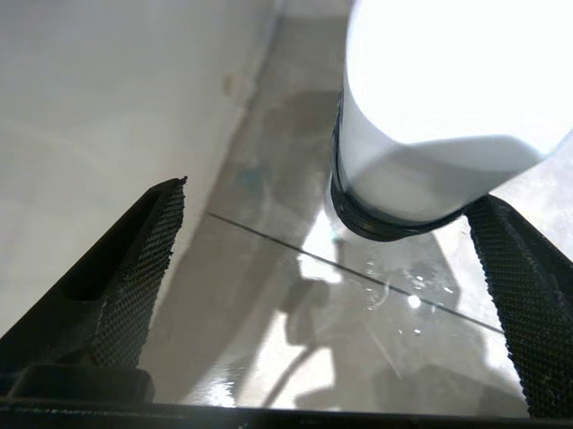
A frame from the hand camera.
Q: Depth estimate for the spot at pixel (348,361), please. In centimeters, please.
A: 29 cm
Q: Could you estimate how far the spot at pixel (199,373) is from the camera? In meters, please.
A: 0.30 m
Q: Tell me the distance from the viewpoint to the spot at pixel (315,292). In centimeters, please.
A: 30 cm
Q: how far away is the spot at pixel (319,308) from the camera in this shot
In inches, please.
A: 12 in
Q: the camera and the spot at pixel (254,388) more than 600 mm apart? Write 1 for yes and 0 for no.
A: 0
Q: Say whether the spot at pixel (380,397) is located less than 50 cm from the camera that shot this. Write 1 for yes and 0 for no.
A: 1
